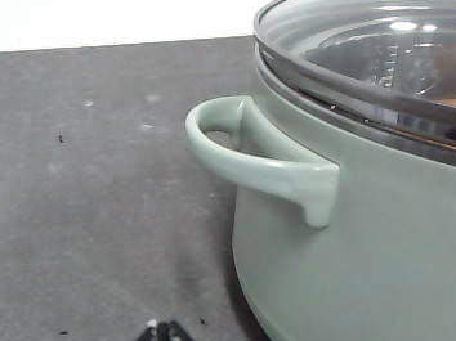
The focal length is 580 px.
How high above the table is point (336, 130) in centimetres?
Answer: It's 12.9 centimetres up.
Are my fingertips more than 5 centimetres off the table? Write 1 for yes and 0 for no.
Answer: 1
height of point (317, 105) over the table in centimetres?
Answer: It's 13.4 centimetres up.
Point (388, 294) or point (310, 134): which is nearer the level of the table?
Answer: Point (388, 294) is lower.
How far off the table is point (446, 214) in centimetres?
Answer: Its height is 11.4 centimetres.
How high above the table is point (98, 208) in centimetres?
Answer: It's 0.0 centimetres up.
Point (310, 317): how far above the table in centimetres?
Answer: Its height is 4.9 centimetres.
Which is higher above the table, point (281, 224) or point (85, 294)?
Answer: Point (281, 224) is higher.
